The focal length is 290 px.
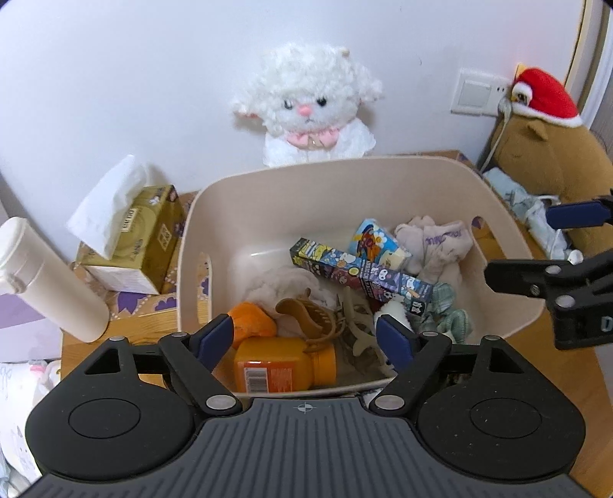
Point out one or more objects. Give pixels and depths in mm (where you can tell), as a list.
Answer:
- brown hair clip [310, 318]: 225 mm
- orange bottle [286, 369]: 199 mm
- beige bin [268, 199]: 290 mm
- white thermos [49, 280]

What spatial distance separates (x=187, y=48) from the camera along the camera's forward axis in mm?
249

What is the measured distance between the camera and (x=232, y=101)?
30.2 cm

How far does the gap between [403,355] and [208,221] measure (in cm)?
22.0

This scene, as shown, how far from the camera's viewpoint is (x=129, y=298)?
31.3 cm

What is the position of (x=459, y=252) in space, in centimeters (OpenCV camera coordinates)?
(16.0, -0.1, 26.8)

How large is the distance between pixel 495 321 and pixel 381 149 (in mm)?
340

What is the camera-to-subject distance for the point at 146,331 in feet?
0.945

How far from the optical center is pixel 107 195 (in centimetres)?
26.6

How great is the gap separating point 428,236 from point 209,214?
0.225 metres

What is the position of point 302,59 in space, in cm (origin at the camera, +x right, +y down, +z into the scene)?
(-0.3, -18.7, 23.2)

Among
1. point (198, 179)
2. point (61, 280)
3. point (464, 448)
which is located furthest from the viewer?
point (198, 179)

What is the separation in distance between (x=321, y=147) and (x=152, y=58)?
0.763ft

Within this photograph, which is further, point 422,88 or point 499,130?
point 499,130

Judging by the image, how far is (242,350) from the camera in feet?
0.688

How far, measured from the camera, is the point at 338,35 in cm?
28.4

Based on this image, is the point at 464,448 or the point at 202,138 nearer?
the point at 464,448

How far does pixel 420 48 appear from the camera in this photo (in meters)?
0.315
